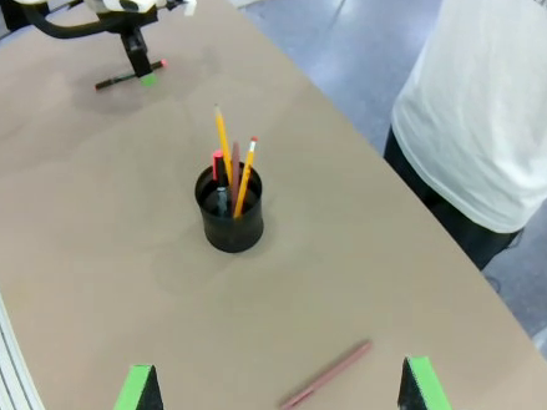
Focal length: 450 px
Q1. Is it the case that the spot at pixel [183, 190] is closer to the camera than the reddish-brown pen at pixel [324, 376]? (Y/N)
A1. N

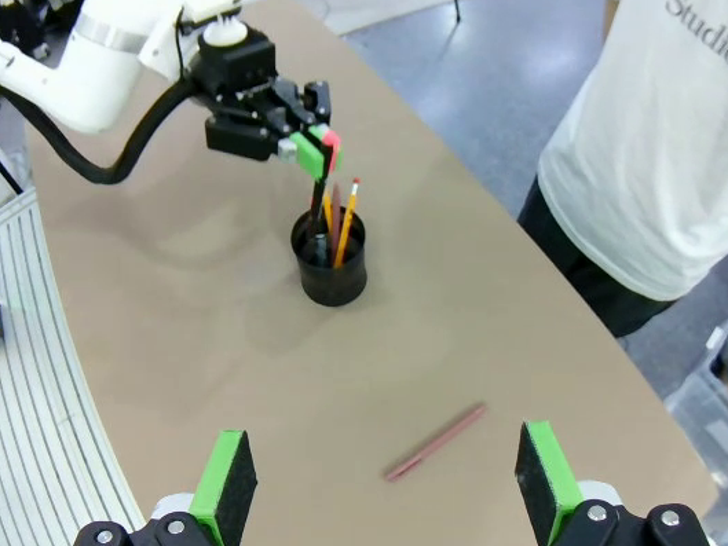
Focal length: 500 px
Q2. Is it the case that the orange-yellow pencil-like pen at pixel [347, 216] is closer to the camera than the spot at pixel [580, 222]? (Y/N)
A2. Y

